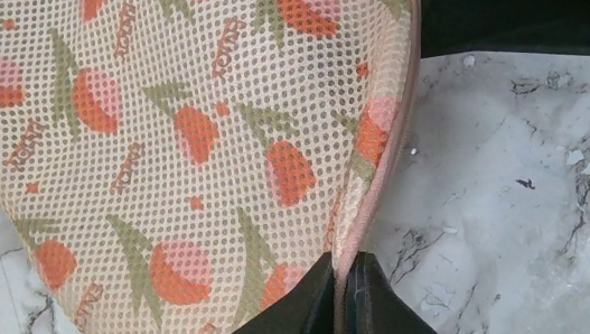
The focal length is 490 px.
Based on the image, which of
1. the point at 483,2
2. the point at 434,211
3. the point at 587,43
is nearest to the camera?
the point at 587,43

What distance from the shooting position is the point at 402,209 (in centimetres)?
21.9

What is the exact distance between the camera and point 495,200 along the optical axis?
21.1 cm

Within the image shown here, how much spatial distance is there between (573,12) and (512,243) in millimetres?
104

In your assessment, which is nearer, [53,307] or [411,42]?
[411,42]

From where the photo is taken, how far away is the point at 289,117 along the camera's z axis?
0.164 m

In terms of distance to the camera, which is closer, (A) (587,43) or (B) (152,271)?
(A) (587,43)

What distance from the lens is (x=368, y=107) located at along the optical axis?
14.4cm

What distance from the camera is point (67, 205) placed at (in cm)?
20.2

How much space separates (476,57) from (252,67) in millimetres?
118

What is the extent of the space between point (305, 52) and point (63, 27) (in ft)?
0.376

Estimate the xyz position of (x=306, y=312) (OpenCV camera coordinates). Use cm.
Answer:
(0.2, 2.8, 9.4)

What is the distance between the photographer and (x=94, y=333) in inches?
7.26

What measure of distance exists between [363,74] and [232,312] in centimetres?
8.9

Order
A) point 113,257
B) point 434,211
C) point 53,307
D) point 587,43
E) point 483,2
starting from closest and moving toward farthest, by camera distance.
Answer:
1. point 587,43
2. point 483,2
3. point 113,257
4. point 434,211
5. point 53,307

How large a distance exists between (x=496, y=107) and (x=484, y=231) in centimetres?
6.0

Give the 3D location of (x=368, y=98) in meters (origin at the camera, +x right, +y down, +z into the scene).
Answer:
(0.023, -0.021, 0.149)

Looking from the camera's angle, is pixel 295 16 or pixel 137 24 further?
pixel 137 24

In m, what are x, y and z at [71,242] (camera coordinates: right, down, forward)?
(-0.083, 0.029, 0.196)

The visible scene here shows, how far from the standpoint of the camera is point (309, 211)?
0.512ft

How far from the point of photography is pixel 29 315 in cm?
24.5

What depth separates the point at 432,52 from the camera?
0.620ft
